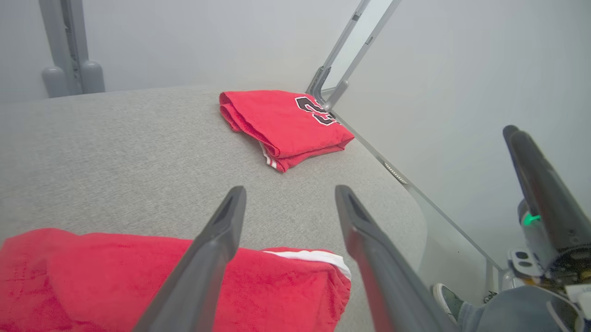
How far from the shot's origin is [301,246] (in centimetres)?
27.4

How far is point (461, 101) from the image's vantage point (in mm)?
915

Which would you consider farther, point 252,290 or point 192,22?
point 192,22

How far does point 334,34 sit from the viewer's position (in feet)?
3.500

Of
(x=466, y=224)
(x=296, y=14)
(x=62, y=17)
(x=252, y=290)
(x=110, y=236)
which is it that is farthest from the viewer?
(x=466, y=224)

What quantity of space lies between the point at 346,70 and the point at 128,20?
0.952m

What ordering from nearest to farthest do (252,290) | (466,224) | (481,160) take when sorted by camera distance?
(252,290) < (481,160) < (466,224)

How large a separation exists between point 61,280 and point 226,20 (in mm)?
718

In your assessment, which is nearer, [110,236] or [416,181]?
[110,236]

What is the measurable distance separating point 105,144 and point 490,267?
1459mm

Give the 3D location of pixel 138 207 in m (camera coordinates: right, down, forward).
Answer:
(-0.151, 0.044, 0.218)

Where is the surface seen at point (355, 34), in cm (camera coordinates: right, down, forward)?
(30.0, -63.1, 112.4)

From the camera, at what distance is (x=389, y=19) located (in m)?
0.992

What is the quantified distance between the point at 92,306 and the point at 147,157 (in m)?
0.174

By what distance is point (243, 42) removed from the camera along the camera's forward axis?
0.757 m

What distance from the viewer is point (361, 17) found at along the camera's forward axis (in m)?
1.087

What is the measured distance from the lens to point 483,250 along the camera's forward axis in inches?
40.20

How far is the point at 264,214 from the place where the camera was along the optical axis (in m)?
0.277

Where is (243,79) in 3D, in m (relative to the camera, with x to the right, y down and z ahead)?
(-0.204, -0.324, 0.901)

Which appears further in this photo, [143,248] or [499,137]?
[499,137]

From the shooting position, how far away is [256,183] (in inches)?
11.88

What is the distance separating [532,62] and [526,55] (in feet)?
0.110

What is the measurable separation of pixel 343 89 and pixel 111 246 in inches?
46.64
